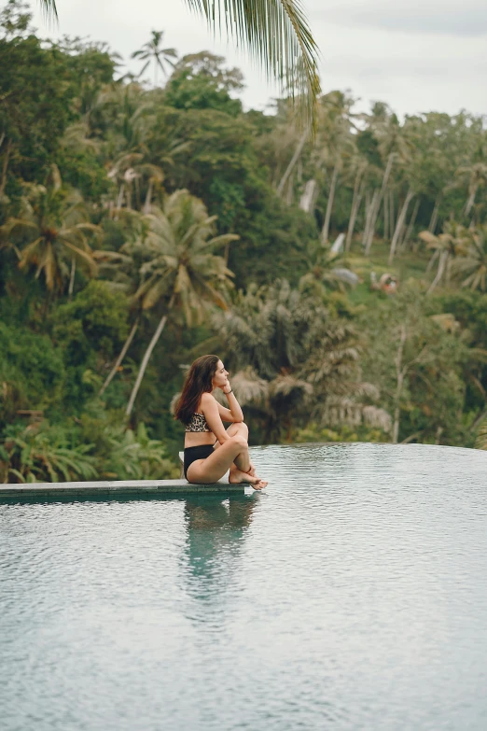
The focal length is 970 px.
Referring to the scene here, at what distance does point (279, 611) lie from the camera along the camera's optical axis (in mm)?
4617

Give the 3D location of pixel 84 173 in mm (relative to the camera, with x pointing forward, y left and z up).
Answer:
(32156, 5286, 6387)

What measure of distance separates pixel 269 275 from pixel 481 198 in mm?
29737

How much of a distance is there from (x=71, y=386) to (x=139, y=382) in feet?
16.7

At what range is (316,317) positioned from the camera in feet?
103

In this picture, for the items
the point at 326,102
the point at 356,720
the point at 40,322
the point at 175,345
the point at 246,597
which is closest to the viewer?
the point at 356,720

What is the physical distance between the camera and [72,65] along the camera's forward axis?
43656 mm

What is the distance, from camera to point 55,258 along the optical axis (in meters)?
32.4

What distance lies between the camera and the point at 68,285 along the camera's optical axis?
3578 cm

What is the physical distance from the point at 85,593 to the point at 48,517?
191 centimetres

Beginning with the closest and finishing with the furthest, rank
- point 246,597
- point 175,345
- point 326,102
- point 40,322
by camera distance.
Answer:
point 246,597
point 40,322
point 175,345
point 326,102

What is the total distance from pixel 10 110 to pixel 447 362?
20.1 meters

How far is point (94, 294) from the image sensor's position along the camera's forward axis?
33688 mm

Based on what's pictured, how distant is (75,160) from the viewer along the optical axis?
31.4m

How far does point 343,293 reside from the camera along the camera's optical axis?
51594mm

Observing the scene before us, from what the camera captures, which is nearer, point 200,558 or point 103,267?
point 200,558

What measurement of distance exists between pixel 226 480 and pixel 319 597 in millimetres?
2806

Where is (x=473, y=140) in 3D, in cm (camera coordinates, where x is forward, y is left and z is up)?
(7169, -1704, 1666)

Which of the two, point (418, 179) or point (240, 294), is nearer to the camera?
point (240, 294)

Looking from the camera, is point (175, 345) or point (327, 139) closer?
point (175, 345)

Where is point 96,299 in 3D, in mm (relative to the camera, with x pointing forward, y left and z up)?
(33562, 5097, 2297)

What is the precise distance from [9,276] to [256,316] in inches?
354

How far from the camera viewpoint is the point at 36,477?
85.4ft
